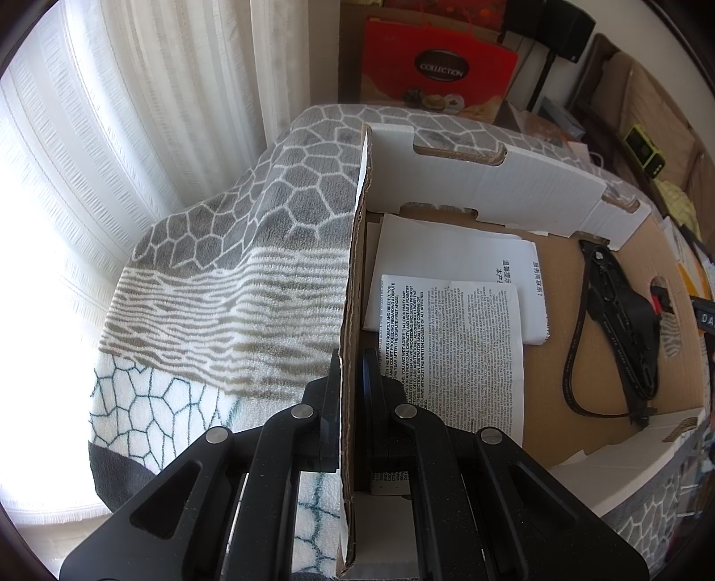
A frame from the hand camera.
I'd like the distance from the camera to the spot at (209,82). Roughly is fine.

Roughly 7 inches.

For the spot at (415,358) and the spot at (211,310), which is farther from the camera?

The spot at (211,310) is the farther one.

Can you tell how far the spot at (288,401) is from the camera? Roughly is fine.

Looks like 5 inches.

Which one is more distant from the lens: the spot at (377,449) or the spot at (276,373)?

Probably the spot at (276,373).

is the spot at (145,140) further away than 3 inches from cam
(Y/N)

Y

